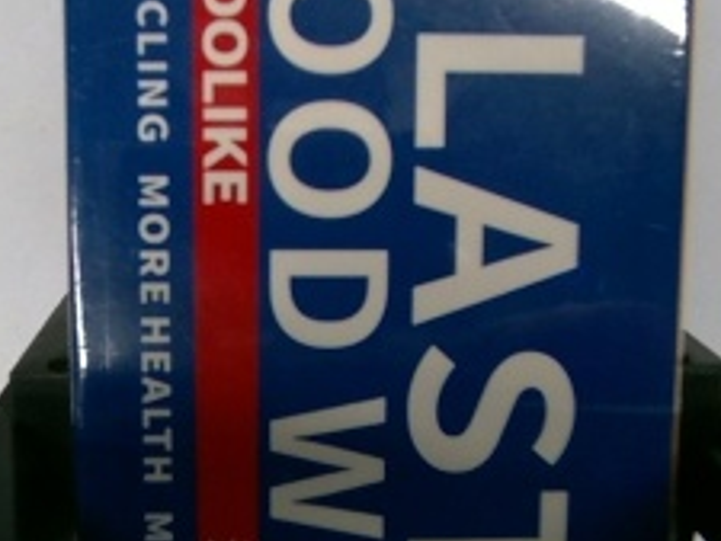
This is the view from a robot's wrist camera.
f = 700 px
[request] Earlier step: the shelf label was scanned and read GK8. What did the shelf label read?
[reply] The shelf label read GK8.
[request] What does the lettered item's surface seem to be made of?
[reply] Glossy printed card or plastic
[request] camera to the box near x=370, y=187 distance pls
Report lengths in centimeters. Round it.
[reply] 5cm
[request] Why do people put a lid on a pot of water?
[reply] A lid keeps the heat in, so the water boils sooner.
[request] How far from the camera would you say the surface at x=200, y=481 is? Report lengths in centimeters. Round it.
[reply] 5cm
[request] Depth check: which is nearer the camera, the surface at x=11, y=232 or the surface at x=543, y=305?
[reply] the surface at x=543, y=305
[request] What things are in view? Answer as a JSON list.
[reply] ["blue rectangular object with a red stripe and pale lettering", "black object behind it", "pale background surface"]
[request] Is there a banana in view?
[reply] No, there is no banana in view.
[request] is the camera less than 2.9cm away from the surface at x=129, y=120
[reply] nope
